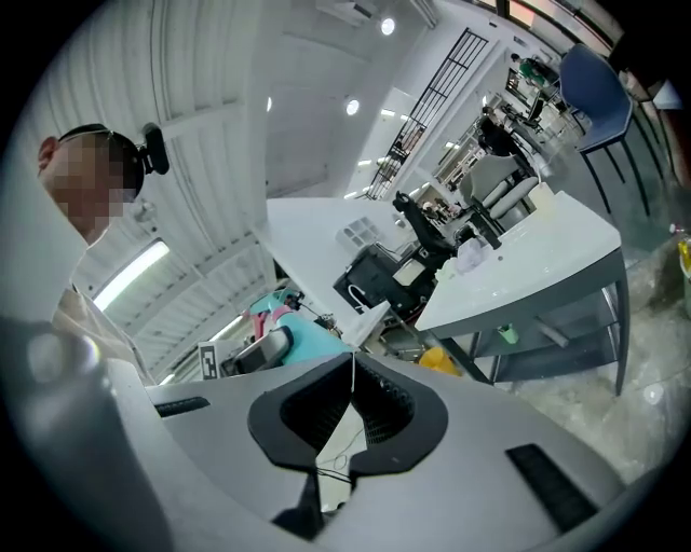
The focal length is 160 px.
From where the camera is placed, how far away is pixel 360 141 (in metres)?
5.566

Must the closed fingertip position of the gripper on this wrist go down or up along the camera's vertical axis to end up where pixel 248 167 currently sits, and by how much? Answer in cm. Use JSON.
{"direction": "up", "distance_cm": 105.3}

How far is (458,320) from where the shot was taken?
466mm

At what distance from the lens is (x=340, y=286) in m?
2.133

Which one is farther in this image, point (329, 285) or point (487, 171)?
point (329, 285)

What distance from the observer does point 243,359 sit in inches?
6.10

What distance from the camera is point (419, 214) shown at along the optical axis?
1269mm

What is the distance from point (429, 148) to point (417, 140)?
617mm

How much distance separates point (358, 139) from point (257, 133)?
20.279ft

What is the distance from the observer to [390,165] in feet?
19.197

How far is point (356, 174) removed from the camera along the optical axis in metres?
6.763

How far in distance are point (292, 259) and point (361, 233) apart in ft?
6.204

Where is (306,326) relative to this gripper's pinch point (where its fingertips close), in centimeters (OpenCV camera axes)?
(-4.8, 1.1, 7.9)

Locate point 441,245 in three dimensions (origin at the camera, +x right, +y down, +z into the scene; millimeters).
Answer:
(730, -229, 1248)

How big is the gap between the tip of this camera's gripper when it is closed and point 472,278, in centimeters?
66.4

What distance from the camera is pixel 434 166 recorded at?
5.598 m

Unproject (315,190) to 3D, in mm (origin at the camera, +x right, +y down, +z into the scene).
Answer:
(-1597, -3598, 6573)

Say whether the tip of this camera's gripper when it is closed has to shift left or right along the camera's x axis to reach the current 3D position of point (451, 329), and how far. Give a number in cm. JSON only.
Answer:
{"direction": "right", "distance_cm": 35.5}

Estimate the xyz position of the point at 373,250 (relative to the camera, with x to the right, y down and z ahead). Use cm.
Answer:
(24.1, -26.3, 190.7)

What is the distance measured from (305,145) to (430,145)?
4.234 m

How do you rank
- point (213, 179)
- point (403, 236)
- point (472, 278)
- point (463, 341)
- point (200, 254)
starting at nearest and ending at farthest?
point (472, 278) → point (463, 341) → point (213, 179) → point (200, 254) → point (403, 236)

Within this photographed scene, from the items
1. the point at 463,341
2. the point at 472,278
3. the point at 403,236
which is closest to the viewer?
the point at 472,278

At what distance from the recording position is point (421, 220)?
50.55 inches

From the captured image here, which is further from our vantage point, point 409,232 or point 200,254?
point 409,232

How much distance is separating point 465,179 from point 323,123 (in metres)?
5.564

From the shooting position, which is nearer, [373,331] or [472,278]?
[472,278]

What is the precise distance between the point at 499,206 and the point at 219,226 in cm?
288.2
